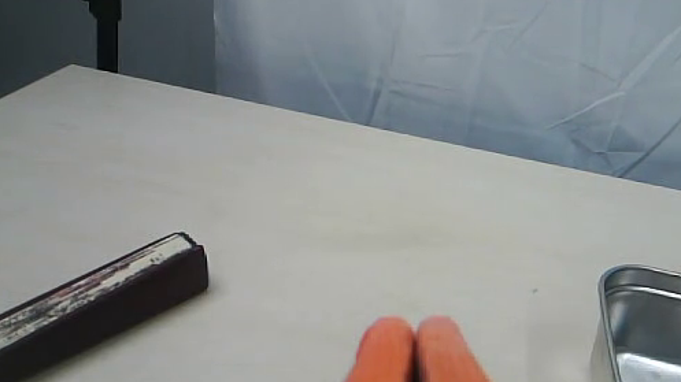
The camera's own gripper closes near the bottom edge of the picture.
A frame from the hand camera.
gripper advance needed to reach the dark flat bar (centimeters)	22
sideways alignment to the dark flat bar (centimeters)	left 18
